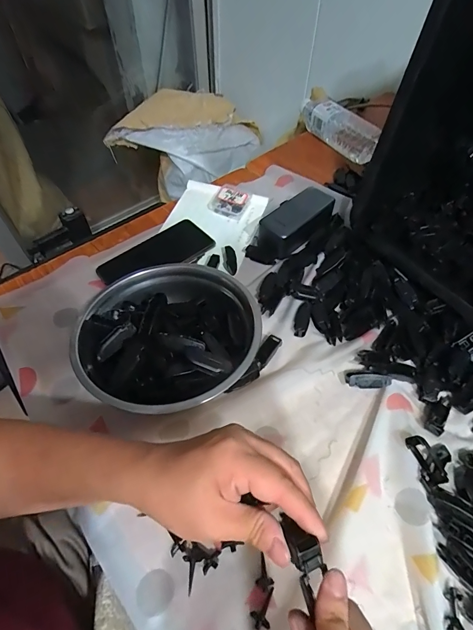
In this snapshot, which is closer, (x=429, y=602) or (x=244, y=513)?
(x=244, y=513)

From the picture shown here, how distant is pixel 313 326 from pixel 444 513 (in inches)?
9.36

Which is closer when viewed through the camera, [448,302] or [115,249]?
[448,302]

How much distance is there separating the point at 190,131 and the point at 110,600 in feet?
3.718

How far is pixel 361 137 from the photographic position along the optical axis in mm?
667

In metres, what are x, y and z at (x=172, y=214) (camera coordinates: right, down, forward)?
(-0.105, -0.164, 0.573)

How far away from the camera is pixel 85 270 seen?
50.9cm

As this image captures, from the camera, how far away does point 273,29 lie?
1.173 meters

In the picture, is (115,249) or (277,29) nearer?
(115,249)

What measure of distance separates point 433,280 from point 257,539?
1.252 ft

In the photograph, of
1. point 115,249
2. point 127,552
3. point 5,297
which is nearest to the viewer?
point 127,552

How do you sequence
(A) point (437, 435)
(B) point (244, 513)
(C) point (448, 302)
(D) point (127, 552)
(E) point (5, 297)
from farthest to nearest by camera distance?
(E) point (5, 297), (C) point (448, 302), (A) point (437, 435), (D) point (127, 552), (B) point (244, 513)

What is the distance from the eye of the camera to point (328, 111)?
679 millimetres

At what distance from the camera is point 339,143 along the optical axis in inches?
27.39

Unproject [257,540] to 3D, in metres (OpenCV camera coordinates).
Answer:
(0.013, 0.135, 0.209)

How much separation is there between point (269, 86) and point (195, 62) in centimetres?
40.1

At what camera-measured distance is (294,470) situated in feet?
0.742

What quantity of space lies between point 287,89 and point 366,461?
5.015 ft

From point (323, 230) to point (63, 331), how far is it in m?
0.395

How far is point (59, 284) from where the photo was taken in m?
0.494

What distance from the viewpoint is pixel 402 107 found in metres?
0.392

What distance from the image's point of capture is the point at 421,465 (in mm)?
351

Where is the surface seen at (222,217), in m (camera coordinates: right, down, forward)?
(-0.023, -0.164, 0.586)
